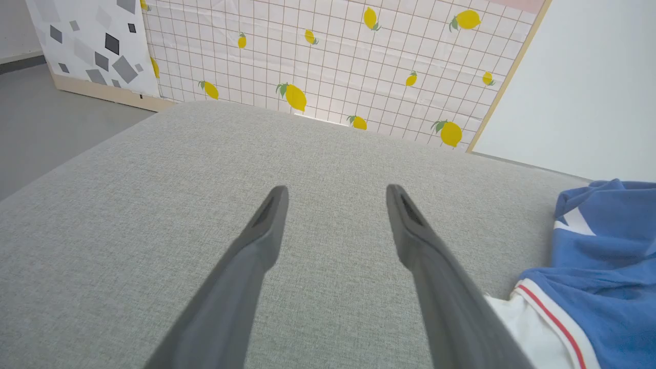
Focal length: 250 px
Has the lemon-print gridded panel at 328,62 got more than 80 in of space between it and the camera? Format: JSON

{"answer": false}

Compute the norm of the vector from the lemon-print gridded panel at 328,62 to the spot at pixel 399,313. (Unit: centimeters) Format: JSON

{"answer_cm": 80.4}

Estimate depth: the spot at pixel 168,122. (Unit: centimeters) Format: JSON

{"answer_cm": 35.5}

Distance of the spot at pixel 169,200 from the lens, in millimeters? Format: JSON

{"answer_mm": 228}

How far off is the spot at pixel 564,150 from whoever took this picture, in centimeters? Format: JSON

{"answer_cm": 103.7}

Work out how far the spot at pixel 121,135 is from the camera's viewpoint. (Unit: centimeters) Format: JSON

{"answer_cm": 32.6}

